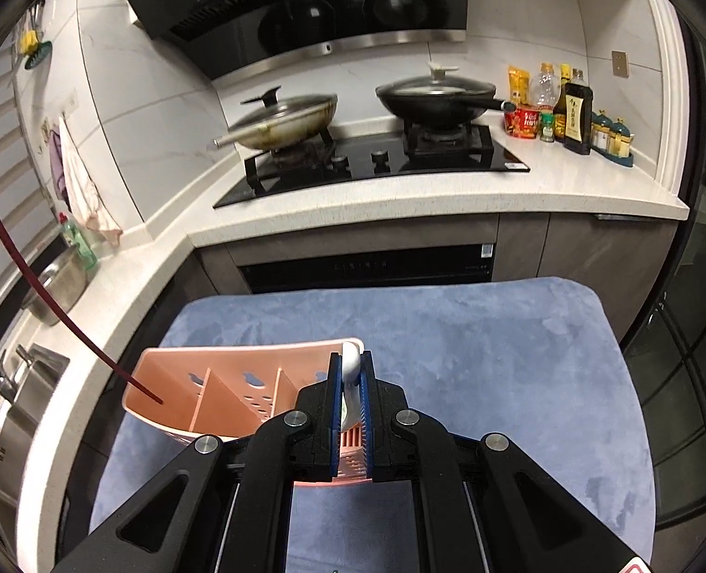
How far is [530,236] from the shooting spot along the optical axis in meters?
0.516

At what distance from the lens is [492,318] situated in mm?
328

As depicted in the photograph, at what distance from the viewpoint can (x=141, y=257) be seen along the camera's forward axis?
22.21 inches

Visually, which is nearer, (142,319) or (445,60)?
(142,319)

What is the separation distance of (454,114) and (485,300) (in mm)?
475

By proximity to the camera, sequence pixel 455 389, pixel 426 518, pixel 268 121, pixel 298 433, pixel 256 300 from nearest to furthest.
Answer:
pixel 426 518 → pixel 298 433 → pixel 455 389 → pixel 256 300 → pixel 268 121

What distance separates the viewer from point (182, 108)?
2.222 feet

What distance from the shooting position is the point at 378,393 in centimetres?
9.3

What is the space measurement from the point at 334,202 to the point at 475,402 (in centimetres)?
41.6

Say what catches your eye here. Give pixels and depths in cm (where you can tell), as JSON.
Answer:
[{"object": "mat", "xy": [489, 351], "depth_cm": 29.6}, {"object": "chopstick", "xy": [48, 300]}, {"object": "white spoon handle", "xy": [351, 365], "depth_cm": 12.1}, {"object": "bottles", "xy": [577, 114]}, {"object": "hob", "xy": [373, 165], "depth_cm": 62.9}]

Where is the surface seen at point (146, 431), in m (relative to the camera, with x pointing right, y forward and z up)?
(-0.288, 0.286, -0.200)

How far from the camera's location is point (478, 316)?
1.098 ft

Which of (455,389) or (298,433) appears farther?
(455,389)

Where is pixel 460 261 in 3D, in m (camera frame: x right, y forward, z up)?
(0.229, 0.585, 0.055)

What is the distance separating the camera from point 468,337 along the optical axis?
0.316 m

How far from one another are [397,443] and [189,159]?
0.970 metres

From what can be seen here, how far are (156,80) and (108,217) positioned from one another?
1.414 feet

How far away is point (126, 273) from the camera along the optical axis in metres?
0.526
